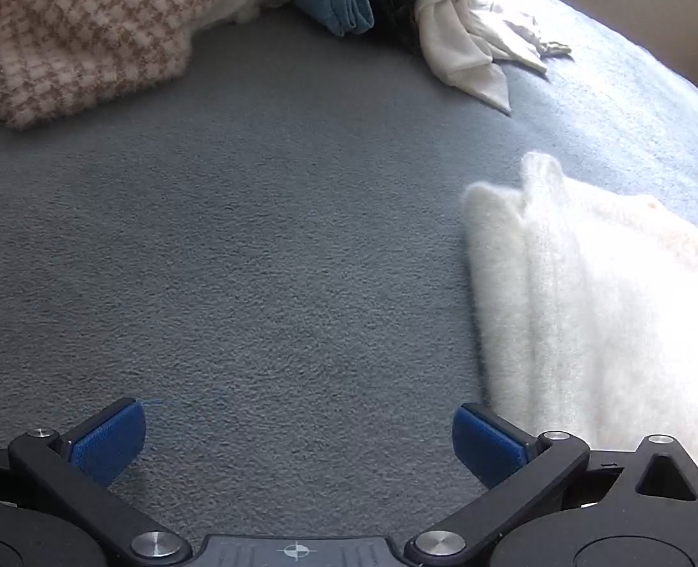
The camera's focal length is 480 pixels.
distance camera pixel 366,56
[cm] Maybe 33.4 cm.
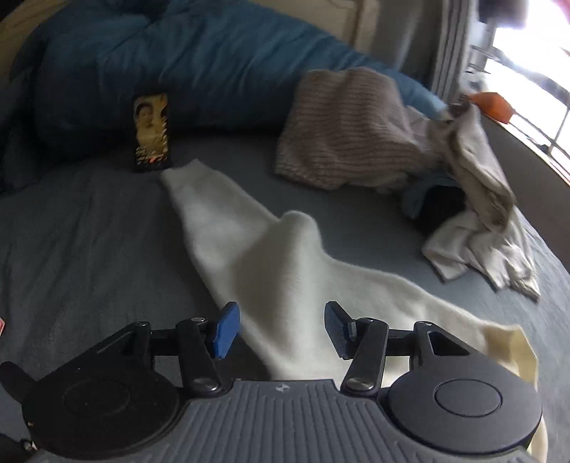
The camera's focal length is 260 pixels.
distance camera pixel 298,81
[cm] Maybe 49.0 cm.
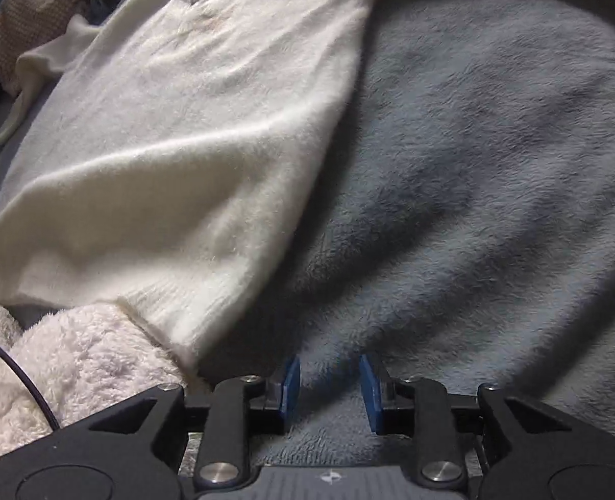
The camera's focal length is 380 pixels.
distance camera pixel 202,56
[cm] Maybe 33.6 cm.
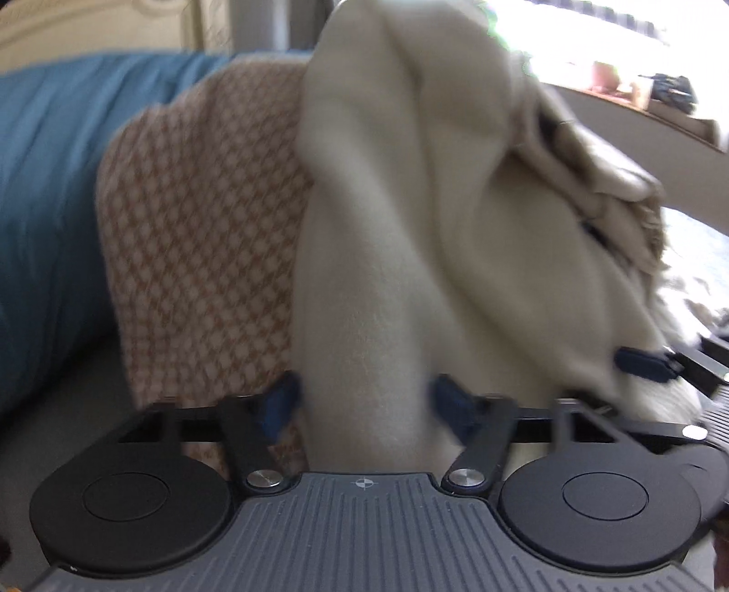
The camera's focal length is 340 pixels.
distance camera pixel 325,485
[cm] Maybe 6.3 cm.
